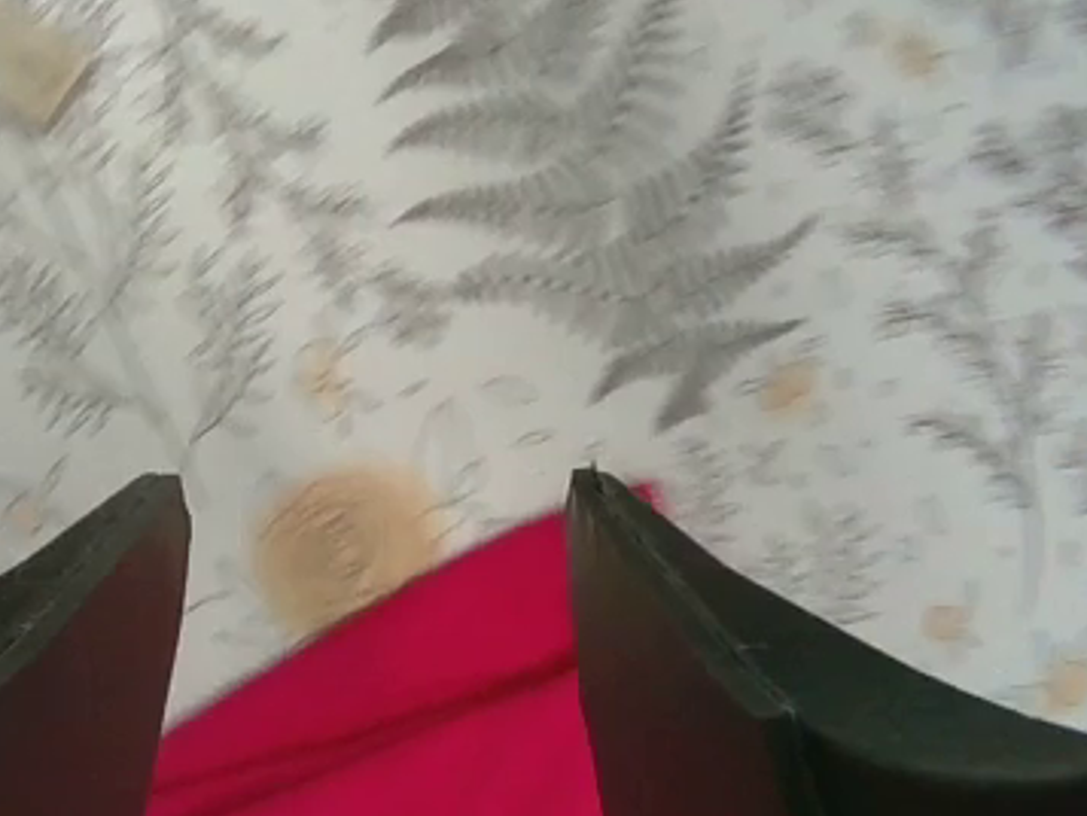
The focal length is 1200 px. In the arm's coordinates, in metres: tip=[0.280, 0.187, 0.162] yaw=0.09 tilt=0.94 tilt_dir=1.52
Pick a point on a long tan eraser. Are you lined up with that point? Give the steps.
Long tan eraser: at (28, 65)
Going straight down, the gripper lands at: (275, 455)
Offset right in the image ~ -0.057 m
Offset up in the image ~ 0.089 m
Image right, in the arm's axes = (cos(yaw), sin(yaw)) = (cos(0.09), sin(0.09)) = (0.996, 0.090)
Image up, in the arm's axes = (-sin(yaw), cos(yaw)) = (-0.090, 0.996)
Move = offset right * image right + offset up * image up = -0.057 * (0.996, 0.090) + 0.089 * (-0.090, 0.996) = (-0.065, 0.084) m
Goal = tip + move = (0.280, 0.187) + (-0.065, 0.084) = (0.215, 0.271) m
Length of the move = sqrt((-0.065)**2 + 0.084**2) = 0.106 m
Lined up (within 0.02 m)? 0.106 >= 0.02, so no
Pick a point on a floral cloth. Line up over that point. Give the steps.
Floral cloth: at (637, 65)
Going straight down, the gripper lands at: (275, 455)
Offset right in the image ~ 0.092 m
Offset up in the image ~ 0.098 m
Image right, in the arm's axes = (cos(yaw), sin(yaw)) = (cos(0.09), sin(0.09)) = (0.996, 0.090)
Image up, in the arm's axes = (-sin(yaw), cos(yaw)) = (-0.090, 0.996)
Move = offset right * image right + offset up * image up = 0.092 * (0.996, 0.090) + 0.098 * (-0.090, 0.996) = (0.083, 0.106) m
Goal = tip + move = (0.280, 0.187) + (0.083, 0.106) = (0.363, 0.293) m
Length of the move = sqrt(0.083**2 + 0.106**2) = 0.135 m
Lined up before moving (within 0.02 m)? 0.135 >= 0.02, so no
